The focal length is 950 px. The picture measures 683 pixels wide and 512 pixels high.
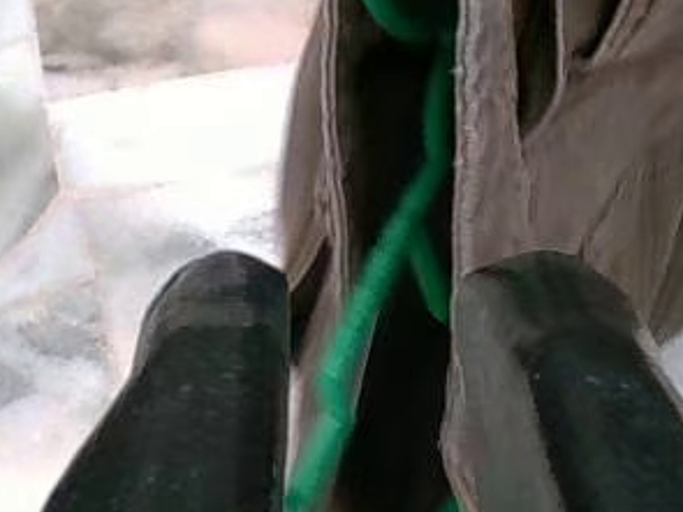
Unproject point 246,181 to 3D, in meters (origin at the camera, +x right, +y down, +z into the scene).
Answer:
(-0.093, -0.072, 0.901)

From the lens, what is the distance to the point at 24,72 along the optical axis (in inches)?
38.38

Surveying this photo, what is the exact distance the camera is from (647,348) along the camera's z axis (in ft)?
0.25

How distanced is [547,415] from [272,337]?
2.5cm

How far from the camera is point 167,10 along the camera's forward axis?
3.221 feet

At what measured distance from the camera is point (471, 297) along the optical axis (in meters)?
0.09

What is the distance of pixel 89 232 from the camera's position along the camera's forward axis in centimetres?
89.8

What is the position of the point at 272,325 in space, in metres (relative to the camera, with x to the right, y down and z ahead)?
(-0.006, 0.006, 0.083)

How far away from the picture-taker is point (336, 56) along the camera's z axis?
0.11 metres

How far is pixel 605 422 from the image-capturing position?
6.7 cm

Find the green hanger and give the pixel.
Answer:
[357, 311]

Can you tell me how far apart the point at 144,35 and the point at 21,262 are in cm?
27.2

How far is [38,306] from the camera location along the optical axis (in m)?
0.88

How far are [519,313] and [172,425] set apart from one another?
33mm
